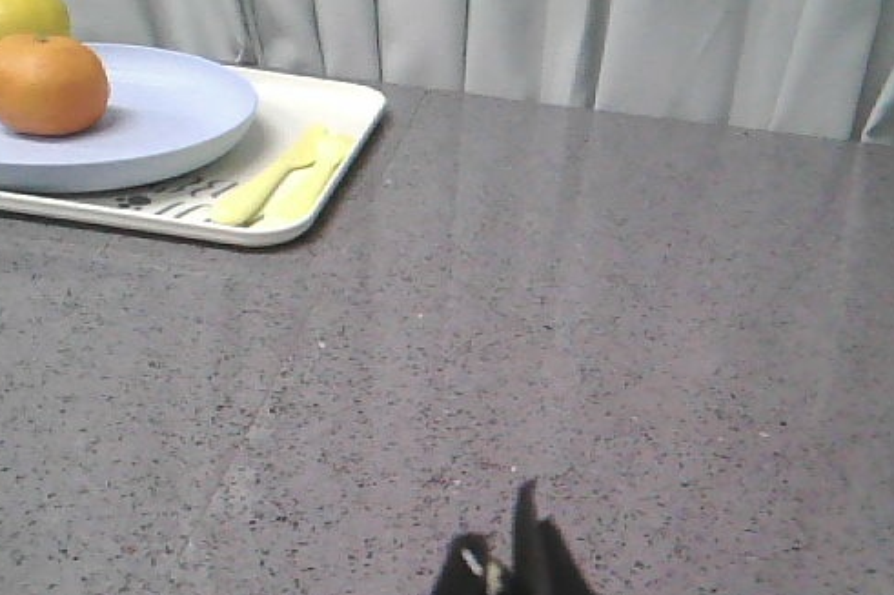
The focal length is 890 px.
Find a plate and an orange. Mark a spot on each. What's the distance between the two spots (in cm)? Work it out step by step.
Plate: pixel (182, 110), depth ≈ 66.4 cm
Orange: pixel (42, 82), depth ≈ 55.3 cm
Gap in the image plane ≈ 4.9 cm
Depth gap = 66.4 − 55.3 = 11.1 cm
Total distance = √(gap in the image plane² + depth gap²) = √(4.9² + 11.1²) = 12.1 cm
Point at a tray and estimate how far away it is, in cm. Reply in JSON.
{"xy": [172, 206], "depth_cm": 53.3}
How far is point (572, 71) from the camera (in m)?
0.75
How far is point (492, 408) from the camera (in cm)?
40.8
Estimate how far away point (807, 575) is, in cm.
34.2
